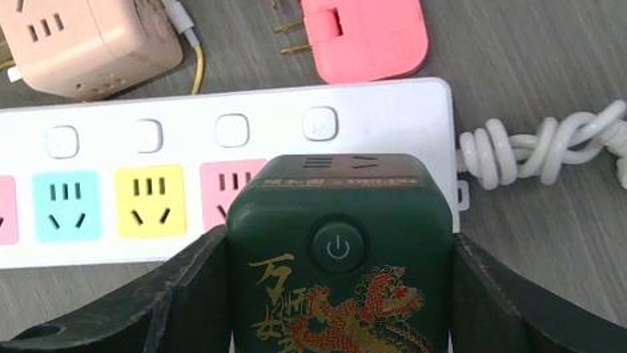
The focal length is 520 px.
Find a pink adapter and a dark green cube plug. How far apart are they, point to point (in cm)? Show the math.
Pink adapter: at (365, 24), depth ~ 25.3 cm
Dark green cube plug: at (341, 237), depth ~ 12.6 cm
Offset across the image ~ 9.0 cm
Depth offset = 25.3 - 12.6 = 12.7 cm
Distance = sqrt(offset across the image**2 + depth offset**2) = sqrt(9.0**2 + 12.7**2) = 15.6 cm
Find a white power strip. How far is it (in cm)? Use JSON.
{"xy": [116, 181], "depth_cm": 24.6}
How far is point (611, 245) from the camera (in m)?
0.264
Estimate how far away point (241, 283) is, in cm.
13.0
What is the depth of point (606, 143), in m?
0.247
